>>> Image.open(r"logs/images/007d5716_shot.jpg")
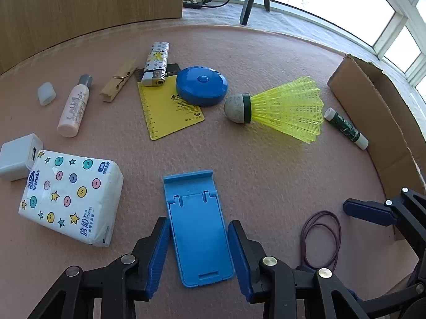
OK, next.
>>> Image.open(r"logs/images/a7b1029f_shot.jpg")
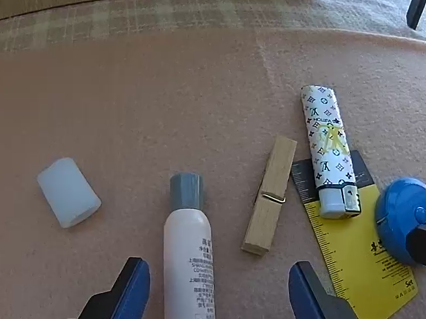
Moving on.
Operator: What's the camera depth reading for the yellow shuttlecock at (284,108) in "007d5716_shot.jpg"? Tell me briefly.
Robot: 0.134m.
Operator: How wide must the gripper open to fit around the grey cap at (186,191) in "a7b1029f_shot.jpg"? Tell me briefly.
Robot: I'd put it at 0.014m.
